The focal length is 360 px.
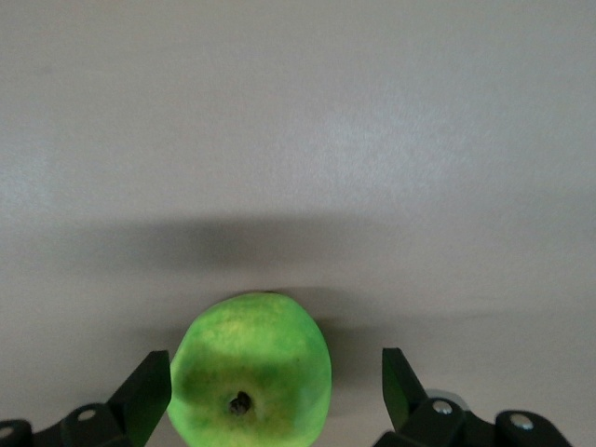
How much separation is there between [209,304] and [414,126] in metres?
0.15

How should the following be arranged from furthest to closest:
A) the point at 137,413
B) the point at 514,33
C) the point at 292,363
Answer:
the point at 514,33, the point at 292,363, the point at 137,413

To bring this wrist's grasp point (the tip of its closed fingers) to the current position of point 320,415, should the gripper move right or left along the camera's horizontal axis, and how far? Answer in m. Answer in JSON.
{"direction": "right", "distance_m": 0.020}

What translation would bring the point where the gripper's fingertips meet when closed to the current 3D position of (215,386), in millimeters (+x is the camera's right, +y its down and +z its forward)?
(-23, 5, -20)

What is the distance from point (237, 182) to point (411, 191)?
9.6 centimetres

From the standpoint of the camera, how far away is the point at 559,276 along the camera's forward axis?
197 mm

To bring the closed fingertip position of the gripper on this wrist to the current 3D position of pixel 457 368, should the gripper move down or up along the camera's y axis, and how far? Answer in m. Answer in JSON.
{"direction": "down", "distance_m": 0.022}

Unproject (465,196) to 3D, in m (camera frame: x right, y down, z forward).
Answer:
(0.090, -0.016, 0.196)

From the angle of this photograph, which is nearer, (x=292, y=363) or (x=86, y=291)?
(x=292, y=363)

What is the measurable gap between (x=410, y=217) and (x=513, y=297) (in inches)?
2.89

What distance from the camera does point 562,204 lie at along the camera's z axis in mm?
194

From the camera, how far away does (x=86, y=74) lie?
7.95 inches

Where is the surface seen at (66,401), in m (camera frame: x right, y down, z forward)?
(-0.143, 0.108, 0.218)

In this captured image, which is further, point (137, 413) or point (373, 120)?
point (373, 120)

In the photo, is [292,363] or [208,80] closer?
[292,363]

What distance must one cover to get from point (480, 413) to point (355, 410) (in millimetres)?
72

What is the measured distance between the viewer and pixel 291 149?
199 mm

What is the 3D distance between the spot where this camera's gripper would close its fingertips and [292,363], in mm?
16

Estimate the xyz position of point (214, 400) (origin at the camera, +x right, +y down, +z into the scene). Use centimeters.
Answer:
(-3.4, 7.0, 14.3)

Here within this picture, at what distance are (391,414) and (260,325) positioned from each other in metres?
0.06

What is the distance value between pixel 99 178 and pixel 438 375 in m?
0.23

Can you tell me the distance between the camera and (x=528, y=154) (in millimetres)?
193

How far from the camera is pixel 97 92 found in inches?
7.97

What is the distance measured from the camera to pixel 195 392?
0.475 ft

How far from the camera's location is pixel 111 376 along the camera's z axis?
0.705ft

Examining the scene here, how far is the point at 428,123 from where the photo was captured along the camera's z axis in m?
0.19

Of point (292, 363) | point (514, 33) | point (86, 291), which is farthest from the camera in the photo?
point (86, 291)
